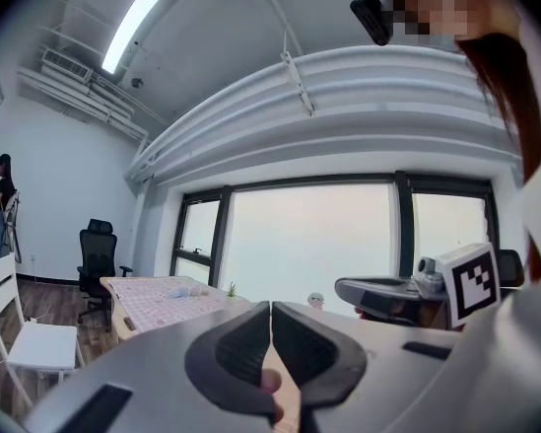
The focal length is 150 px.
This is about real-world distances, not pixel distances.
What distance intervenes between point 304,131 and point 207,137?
81.8cm

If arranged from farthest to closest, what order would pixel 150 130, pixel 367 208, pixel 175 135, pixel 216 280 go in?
pixel 150 130, pixel 216 280, pixel 175 135, pixel 367 208

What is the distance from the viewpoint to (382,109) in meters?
0.723

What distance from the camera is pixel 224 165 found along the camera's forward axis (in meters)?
1.432

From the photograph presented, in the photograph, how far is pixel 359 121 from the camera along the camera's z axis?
34.49 inches

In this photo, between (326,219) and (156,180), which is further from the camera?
(156,180)

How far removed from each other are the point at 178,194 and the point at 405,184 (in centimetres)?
267.4

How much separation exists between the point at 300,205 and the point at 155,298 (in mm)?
1289

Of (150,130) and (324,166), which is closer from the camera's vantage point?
(324,166)

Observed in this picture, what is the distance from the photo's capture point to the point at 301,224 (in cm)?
128.0

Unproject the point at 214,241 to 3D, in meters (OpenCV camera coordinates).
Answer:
(-0.628, 0.271, 1.586)

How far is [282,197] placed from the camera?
143.2 centimetres

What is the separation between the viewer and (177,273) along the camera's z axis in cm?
192.9

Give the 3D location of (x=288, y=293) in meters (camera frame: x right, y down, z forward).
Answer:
(0.154, 0.661, 1.178)

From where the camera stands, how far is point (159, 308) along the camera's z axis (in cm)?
58.0

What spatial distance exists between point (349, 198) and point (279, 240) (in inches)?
27.61

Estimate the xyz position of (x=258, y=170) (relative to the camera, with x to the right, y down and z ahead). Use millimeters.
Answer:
(-103, -409, 1286)

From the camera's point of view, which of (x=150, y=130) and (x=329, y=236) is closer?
(x=329, y=236)

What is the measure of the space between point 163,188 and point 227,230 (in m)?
1.414

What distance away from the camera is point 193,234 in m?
1.949

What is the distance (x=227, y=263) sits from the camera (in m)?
1.559

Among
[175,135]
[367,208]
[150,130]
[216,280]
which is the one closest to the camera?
[367,208]

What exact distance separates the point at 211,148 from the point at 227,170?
0.305m
